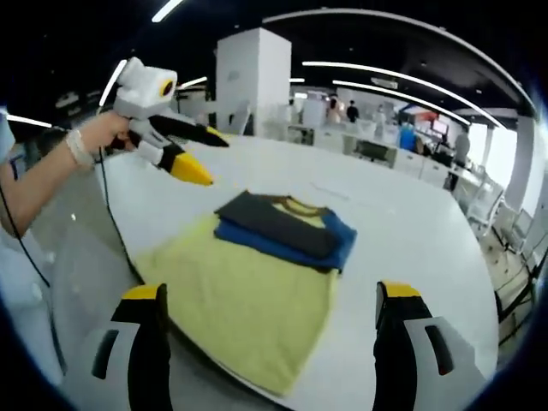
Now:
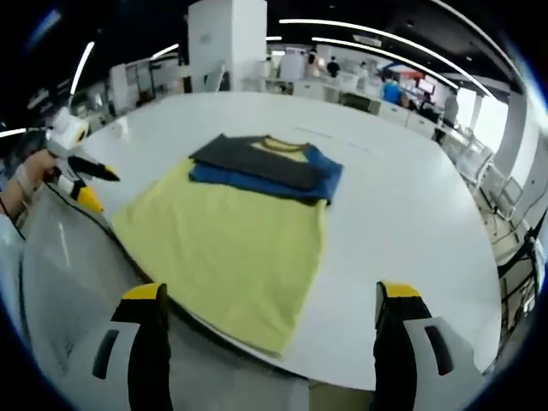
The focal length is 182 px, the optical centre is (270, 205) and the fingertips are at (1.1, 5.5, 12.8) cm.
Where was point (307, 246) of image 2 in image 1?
[317, 311]
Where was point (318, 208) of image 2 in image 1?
[330, 277]
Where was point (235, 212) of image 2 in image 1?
[254, 275]
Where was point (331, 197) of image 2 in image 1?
[343, 265]
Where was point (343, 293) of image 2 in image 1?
[344, 349]
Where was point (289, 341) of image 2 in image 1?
[293, 385]
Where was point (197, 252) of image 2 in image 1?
[219, 308]
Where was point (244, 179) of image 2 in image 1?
[265, 242]
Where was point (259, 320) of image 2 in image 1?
[269, 367]
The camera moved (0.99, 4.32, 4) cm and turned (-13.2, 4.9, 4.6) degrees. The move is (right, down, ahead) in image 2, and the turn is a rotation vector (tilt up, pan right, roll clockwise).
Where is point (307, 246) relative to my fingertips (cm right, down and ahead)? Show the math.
Match in image 1: (317, 311)
Lens distortion: too large to triangulate
Depth by eye ~ 24.0 cm
Right of the camera ~ 5.0 cm
Down from the camera ~ 5.5 cm
Offset = (right, down, depth) - fingertips = (5.0, 5.5, 24.0) - (1.1, 5.5, 12.8) = (3.9, 0.0, 11.2) cm
Is that point where the fingertips would close? no
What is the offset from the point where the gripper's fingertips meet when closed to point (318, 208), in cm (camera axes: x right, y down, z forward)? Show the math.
Match in image 1: (330, 277)
Lens distortion: too large to triangulate
Depth by eye ~ 28.7 cm
Right of the camera = (x - centre x) * depth / focal length = (318 - 270) * 28.7 / 182 = 7.6 cm
Down from the camera = (y - centre y) * depth / focal length = (208 - 205) * 28.7 / 182 = 0.5 cm
Offset = (right, down, depth) - fingertips = (7.6, 0.5, 28.7) - (1.1, 5.5, 12.8) = (6.5, -5.0, 15.9) cm
Is that point where the fingertips would close? no
